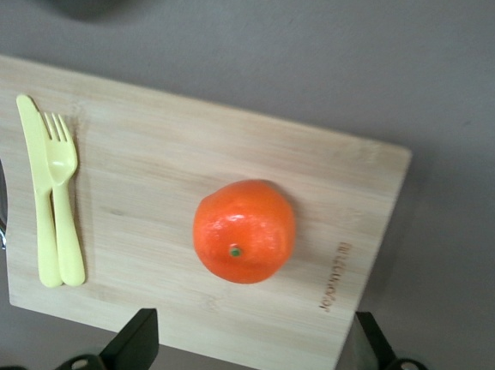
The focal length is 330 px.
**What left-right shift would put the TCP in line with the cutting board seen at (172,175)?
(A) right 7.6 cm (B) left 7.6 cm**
(B) left 7.6 cm

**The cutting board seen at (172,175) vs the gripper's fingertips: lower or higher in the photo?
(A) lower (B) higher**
(B) higher

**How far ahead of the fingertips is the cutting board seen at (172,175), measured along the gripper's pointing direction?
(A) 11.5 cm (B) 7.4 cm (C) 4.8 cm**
(A) 11.5 cm

